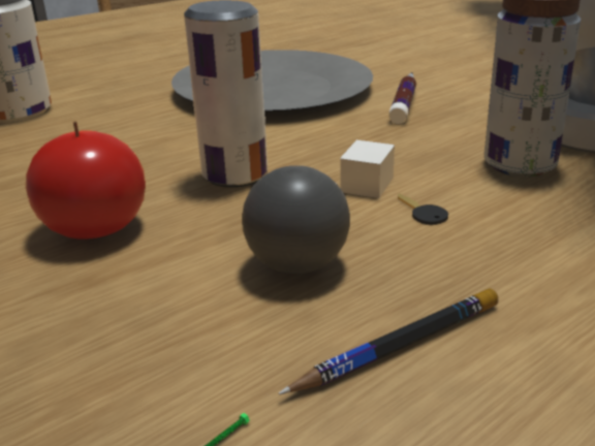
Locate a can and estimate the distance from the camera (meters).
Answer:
(227, 91), 0.510 meters

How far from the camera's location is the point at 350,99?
72.9 cm

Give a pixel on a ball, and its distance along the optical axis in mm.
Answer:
(295, 219), 398 mm

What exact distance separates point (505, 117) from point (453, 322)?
216 mm

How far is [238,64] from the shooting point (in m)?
0.503

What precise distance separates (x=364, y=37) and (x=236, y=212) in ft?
1.720

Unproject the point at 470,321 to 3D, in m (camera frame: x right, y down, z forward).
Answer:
(0.098, 0.056, 0.389)

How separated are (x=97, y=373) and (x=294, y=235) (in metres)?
0.127

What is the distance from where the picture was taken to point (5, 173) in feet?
1.929

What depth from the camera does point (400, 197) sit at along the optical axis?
1.709 feet

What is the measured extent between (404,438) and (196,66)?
31.1 centimetres

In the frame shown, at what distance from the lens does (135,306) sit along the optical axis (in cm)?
41.6

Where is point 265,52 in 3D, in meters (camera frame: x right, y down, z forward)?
(-0.038, -0.206, 0.845)

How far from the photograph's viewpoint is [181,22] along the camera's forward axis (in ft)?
3.473

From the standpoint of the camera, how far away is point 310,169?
41.9 cm

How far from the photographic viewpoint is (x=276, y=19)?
1066 millimetres
